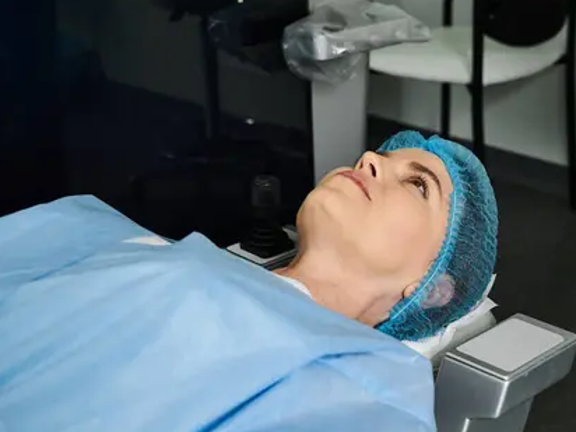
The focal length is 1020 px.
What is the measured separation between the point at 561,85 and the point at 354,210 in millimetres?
1938

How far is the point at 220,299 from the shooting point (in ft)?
3.66

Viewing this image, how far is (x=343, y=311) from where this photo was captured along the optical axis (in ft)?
4.60

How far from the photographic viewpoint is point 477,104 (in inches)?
105

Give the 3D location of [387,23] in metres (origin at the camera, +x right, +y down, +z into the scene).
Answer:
(0.17, -0.33, 1.71)

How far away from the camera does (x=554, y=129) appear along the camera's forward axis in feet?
10.4

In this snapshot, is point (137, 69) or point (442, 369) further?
point (137, 69)

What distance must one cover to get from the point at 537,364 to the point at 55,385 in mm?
579

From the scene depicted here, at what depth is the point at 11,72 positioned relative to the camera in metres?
1.46

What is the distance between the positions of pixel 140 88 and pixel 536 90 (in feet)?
6.25

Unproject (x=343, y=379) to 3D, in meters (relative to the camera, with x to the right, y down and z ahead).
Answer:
(0.06, 0.17, 1.05)

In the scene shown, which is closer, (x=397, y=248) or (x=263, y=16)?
(x=397, y=248)

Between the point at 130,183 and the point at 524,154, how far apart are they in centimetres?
193

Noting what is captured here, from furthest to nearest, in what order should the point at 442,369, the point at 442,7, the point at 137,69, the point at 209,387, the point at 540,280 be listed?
the point at 442,7 > the point at 540,280 > the point at 137,69 > the point at 442,369 > the point at 209,387

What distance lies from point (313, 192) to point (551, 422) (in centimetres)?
102

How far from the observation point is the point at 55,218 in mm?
1381

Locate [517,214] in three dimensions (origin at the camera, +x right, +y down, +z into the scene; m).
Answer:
(0.70, 0.00, 3.06)

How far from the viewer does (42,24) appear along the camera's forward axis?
1.47m

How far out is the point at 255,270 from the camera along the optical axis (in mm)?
1225

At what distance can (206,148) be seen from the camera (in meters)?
1.70

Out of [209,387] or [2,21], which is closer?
[209,387]

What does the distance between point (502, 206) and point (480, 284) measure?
1.73 m

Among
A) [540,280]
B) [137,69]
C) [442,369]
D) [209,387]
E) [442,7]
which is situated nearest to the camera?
[209,387]
